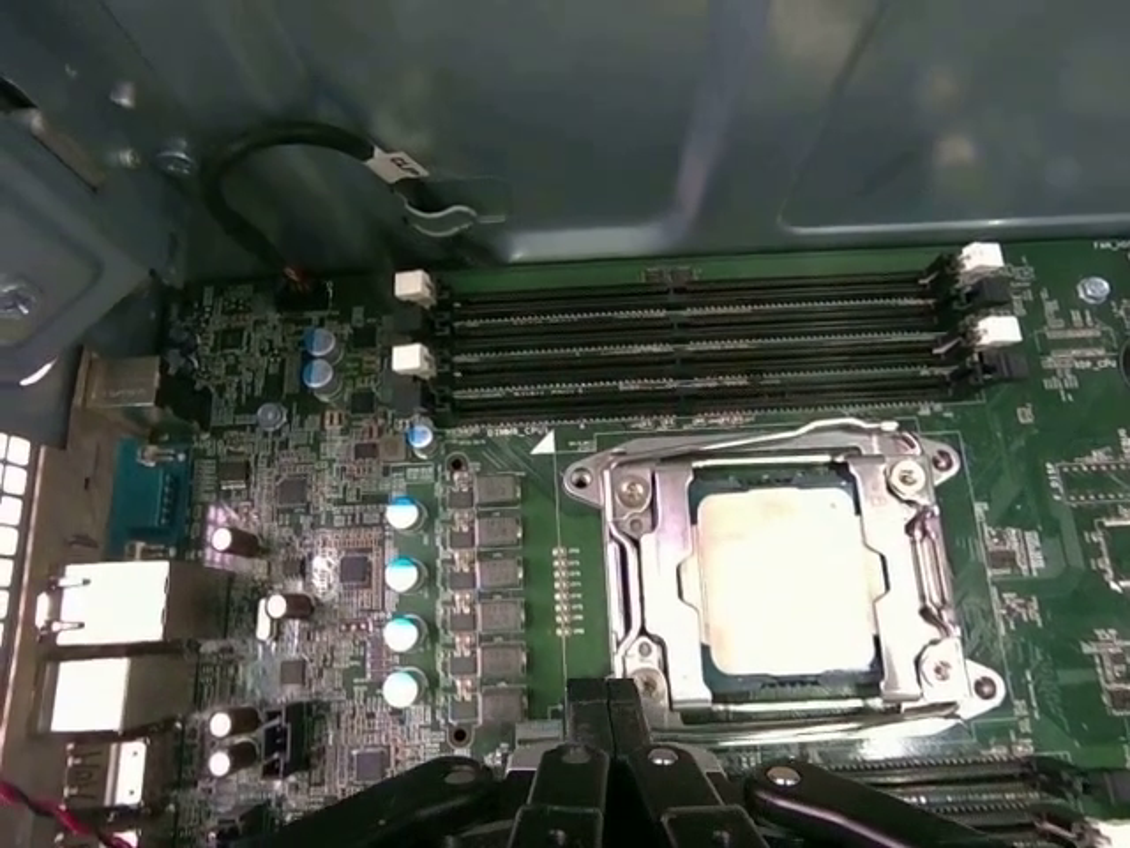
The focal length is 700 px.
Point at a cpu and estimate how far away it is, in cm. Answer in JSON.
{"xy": [786, 575], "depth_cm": 16.7}
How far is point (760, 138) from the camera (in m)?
0.155
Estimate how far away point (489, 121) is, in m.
0.148
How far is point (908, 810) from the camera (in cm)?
9.7
